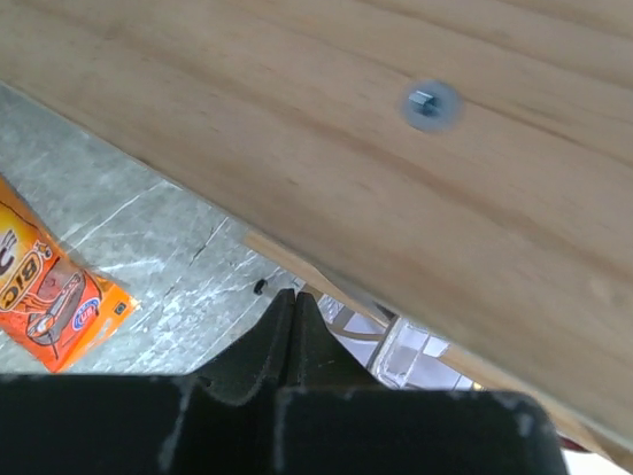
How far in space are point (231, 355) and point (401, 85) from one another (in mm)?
60

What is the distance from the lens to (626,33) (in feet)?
0.239

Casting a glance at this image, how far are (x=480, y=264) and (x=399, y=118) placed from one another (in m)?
0.028

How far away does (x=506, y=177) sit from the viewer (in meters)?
0.071

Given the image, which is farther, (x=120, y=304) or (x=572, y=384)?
(x=120, y=304)

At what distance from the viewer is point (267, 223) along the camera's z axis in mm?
79

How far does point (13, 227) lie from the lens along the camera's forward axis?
0.225 metres

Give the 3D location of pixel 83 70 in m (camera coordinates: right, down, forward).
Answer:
(-0.051, -0.036, 0.097)

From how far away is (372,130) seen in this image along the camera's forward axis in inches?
3.09

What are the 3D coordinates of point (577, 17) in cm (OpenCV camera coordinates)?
(4.4, -3.7, 7.6)

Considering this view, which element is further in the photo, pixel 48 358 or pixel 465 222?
pixel 48 358

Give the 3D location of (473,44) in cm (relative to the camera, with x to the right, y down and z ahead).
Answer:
(2.7, -3.4, 7.8)

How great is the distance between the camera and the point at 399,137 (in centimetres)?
7.7

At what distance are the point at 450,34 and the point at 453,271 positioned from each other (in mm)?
42

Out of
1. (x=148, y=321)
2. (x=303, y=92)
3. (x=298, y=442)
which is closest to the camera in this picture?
(x=298, y=442)

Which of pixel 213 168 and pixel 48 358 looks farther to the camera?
pixel 48 358

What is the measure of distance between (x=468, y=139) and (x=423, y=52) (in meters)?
0.019

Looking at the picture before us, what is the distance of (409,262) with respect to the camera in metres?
0.072

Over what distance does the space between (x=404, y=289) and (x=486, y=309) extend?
13 millimetres

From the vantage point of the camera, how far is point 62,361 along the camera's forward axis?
12.19 inches

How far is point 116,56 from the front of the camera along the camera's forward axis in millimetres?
96

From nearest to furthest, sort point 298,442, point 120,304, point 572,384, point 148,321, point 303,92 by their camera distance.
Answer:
point 298,442
point 572,384
point 303,92
point 120,304
point 148,321
